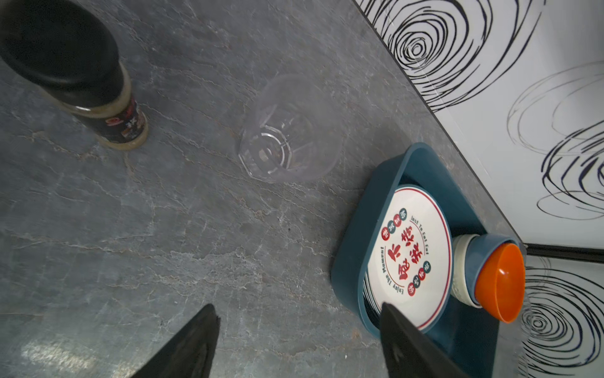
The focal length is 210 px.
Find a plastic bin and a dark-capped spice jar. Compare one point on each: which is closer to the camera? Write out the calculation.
Plastic bin: pixel (349, 261), depth ≈ 24.4 cm
Dark-capped spice jar: pixel (91, 82), depth ≈ 10.2 cm
Depths: 10.2 < 24.4
Closer: dark-capped spice jar
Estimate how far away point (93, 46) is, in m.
0.101
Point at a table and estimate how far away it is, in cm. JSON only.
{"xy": [164, 229], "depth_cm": 19.8}
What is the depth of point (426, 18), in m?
0.376
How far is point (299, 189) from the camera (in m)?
0.275
